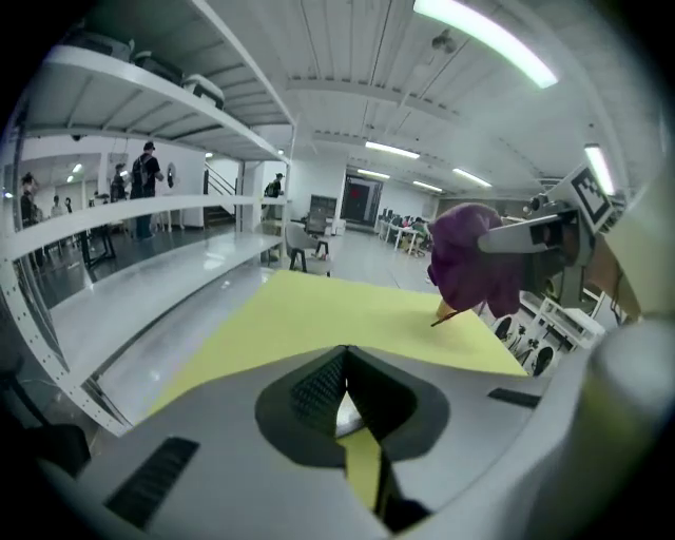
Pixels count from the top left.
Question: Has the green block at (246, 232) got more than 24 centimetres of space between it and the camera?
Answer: not in frame

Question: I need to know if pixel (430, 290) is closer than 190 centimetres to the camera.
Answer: no

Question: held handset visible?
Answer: no

